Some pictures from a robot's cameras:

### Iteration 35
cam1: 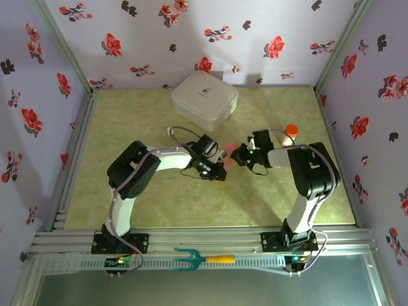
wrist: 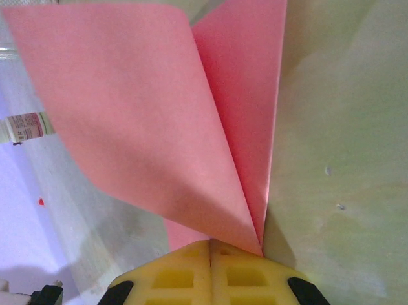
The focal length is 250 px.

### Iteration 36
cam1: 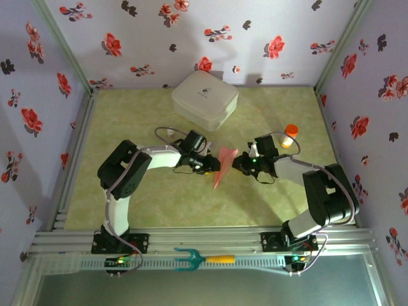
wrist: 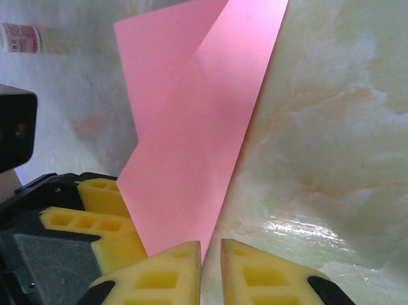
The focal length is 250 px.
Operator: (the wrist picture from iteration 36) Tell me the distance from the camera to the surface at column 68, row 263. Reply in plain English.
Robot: The estimated depth of the surface at column 68, row 263 from the camera is 113 millimetres.
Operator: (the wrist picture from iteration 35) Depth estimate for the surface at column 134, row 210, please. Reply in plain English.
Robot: In camera coordinates, the surface at column 134, row 210 has a depth of 148 millimetres.
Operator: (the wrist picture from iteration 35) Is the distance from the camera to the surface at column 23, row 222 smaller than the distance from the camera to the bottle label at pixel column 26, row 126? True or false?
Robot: False
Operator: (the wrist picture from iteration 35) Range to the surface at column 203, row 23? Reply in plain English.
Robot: The z-distance from the camera to the surface at column 203, row 23 is 66 millimetres.
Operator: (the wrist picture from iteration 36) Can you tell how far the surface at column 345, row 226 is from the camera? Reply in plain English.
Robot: From where the picture was taken, the surface at column 345, row 226 is about 90 millimetres away.
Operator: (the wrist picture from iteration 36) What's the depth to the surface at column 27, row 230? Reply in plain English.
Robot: The surface at column 27, row 230 appears at a camera distance of 113 millimetres.
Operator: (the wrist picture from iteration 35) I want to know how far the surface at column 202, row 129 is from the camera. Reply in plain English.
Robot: The depth of the surface at column 202, row 129 is 69 millimetres.
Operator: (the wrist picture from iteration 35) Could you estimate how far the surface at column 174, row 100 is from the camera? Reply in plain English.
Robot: The estimated depth of the surface at column 174, row 100 from the camera is 69 millimetres.
